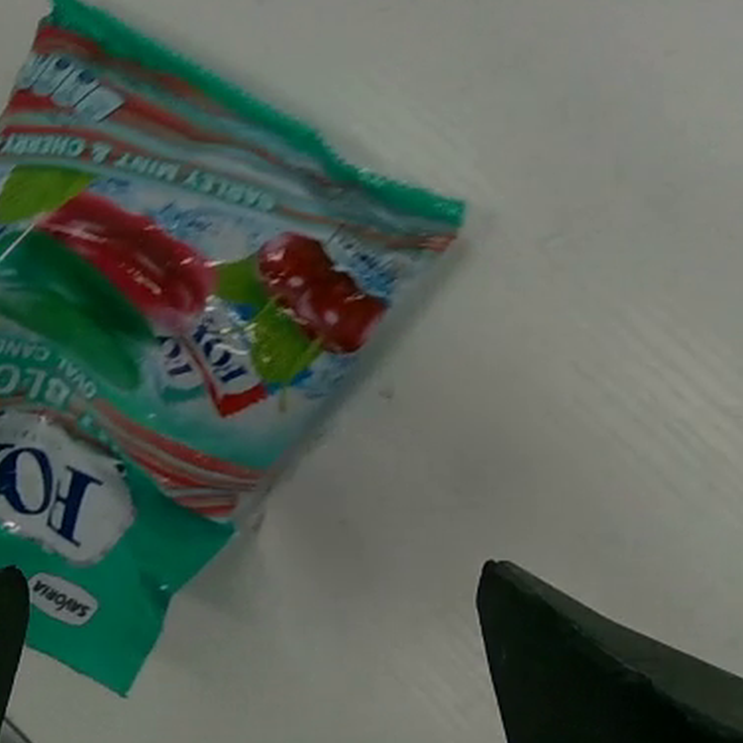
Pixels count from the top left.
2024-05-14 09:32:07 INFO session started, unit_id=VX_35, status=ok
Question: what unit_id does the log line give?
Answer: the unit_id is VX_35.

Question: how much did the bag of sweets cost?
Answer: i can't tell the price from the photo.

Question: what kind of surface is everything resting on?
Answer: it's a plain, pale grey or off-white surface.

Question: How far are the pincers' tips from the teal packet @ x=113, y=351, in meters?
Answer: 0.084

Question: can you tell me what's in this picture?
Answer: a green and red packet of candy with cherries printed on it lies on a pale surface, with dark gripper fingers poking in at the bottom.

